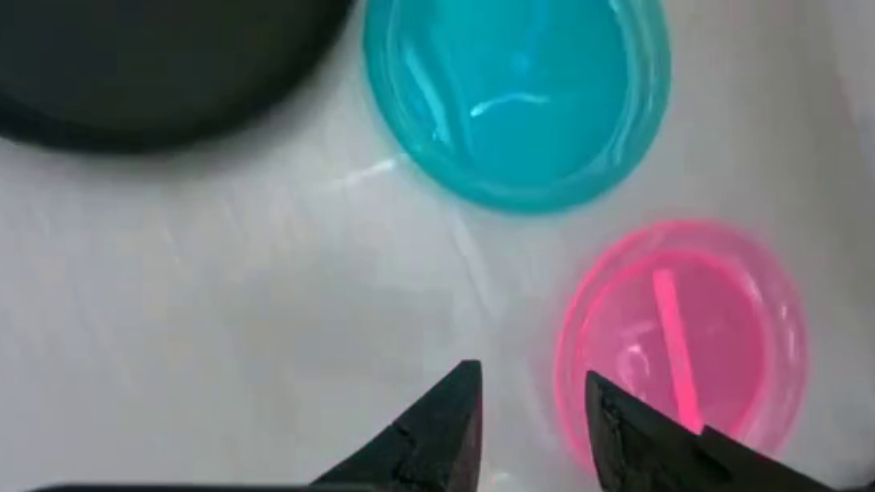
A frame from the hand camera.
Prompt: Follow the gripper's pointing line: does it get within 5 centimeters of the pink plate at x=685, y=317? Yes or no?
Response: no

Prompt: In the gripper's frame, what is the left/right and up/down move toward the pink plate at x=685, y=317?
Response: right by 110 millimeters, then down by 63 millimeters

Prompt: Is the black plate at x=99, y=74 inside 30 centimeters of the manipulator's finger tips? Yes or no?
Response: yes

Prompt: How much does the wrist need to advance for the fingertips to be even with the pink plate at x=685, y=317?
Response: 178 millimeters

